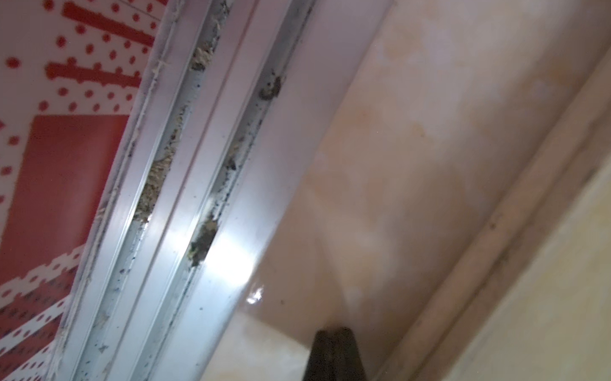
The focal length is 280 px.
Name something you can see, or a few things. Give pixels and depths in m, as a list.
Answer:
- metal wall rail (185, 198): 0.112 m

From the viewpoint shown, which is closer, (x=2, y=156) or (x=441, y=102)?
(x=441, y=102)

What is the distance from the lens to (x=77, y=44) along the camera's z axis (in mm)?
98

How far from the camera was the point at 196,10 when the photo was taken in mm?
126

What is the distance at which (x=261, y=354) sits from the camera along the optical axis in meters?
0.102

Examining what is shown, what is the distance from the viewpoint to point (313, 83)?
9.3cm

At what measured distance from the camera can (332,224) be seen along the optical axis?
0.287 ft

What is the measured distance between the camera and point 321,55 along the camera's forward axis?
0.091 meters

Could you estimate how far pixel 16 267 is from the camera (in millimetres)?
124

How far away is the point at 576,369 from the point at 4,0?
0.577ft

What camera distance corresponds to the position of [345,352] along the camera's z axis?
8.1cm

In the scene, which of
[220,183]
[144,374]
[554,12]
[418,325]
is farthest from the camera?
[144,374]

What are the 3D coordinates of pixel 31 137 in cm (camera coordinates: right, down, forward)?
(-8.8, -1.6, 10.1)

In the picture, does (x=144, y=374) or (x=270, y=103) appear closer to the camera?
(x=270, y=103)

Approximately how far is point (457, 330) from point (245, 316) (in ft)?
0.220

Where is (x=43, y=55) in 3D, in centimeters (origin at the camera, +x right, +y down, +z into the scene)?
(-7.6, -3.7, 9.1)

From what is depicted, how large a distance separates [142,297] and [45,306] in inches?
2.69

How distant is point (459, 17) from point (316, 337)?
94 mm
